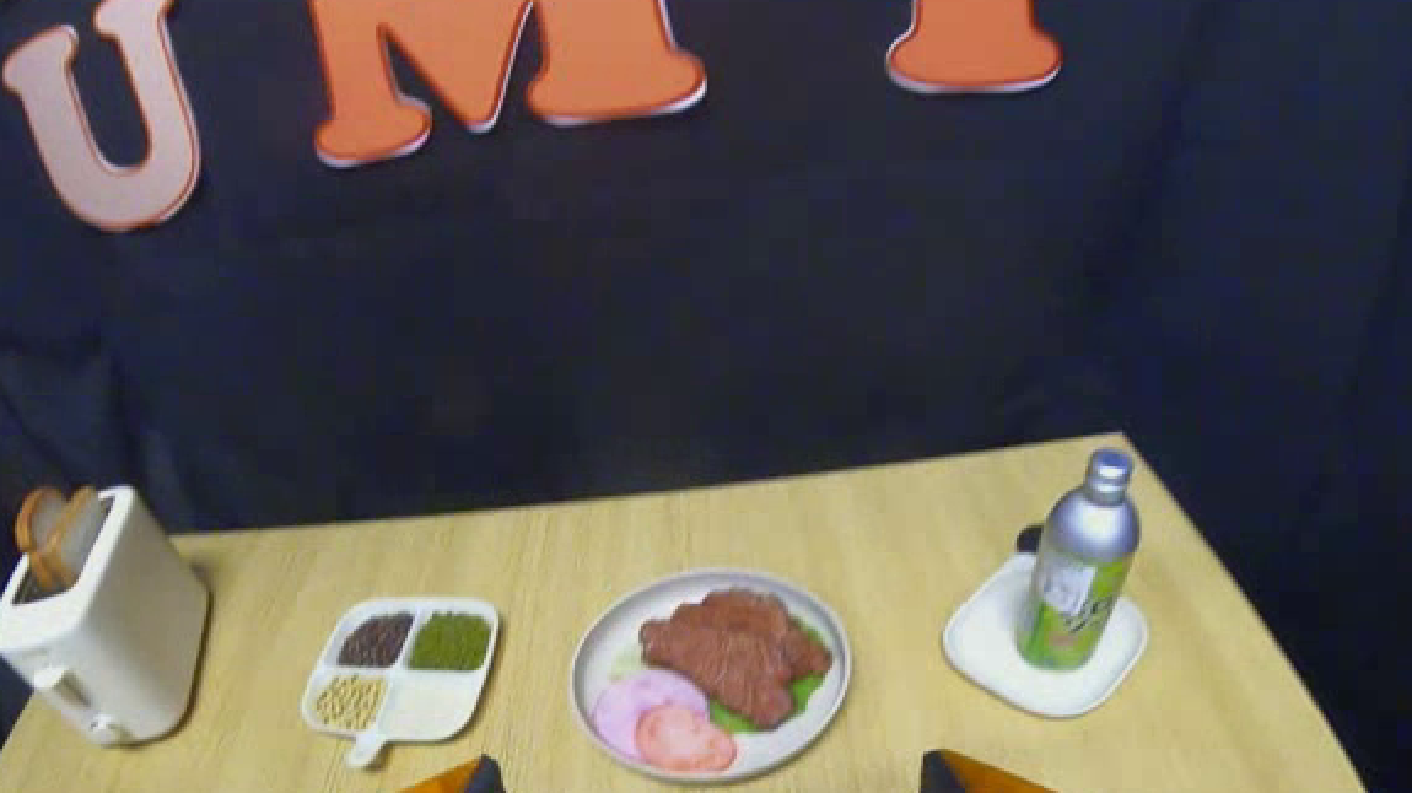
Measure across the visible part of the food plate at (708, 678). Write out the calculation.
Real size ~ 20.5 cm
Opposite edges: (570, 676), (850, 676)
Size in the image = 850 - 570 = 280 px
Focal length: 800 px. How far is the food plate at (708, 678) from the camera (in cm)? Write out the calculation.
Depth = focal length * real size / size in the image = 800 * 20.5 / 280 = 58.6 cm
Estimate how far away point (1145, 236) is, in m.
0.682
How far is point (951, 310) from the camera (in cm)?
72.8
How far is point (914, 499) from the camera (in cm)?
74.3
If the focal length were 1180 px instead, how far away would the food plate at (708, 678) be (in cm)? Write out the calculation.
Depth = focal length * real size / size in the image = 1180 * 20.5 / 280 = 86.4 cm
